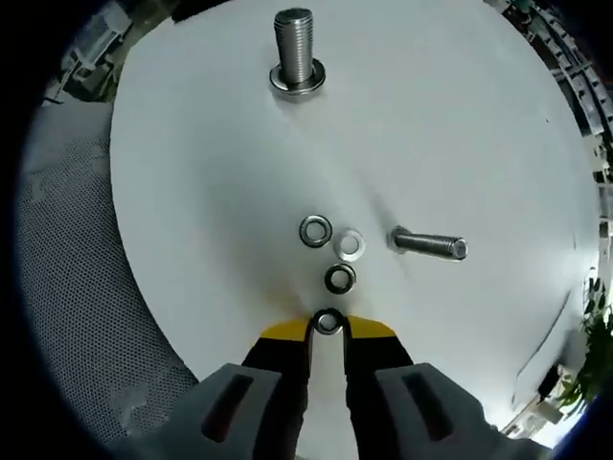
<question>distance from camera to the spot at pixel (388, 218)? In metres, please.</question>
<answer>0.131 m</answer>
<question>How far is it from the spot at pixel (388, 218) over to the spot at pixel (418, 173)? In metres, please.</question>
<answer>0.042 m</answer>
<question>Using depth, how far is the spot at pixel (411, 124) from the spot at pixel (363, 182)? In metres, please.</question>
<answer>0.066 m</answer>
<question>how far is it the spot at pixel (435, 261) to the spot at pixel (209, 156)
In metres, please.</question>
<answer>0.186 m</answer>
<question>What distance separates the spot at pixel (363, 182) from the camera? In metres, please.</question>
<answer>0.130 m</answer>
